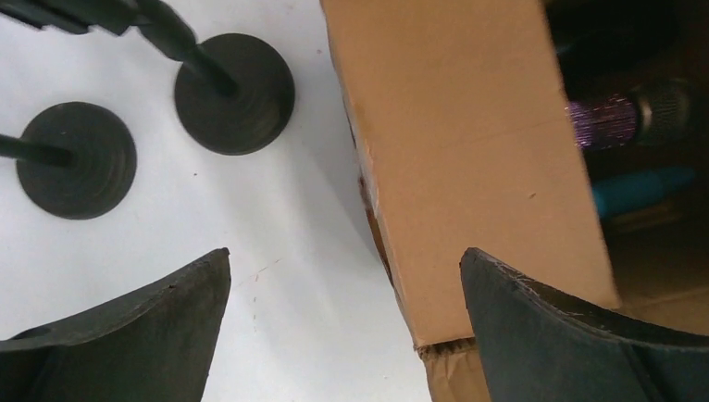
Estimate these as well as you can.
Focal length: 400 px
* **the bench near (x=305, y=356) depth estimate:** 36 cm
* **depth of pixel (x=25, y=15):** 15 cm
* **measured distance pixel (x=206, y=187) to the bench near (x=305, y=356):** 18 cm
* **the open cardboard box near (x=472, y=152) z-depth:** 22 cm
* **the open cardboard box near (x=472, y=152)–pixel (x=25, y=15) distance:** 21 cm
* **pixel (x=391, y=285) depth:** 35 cm
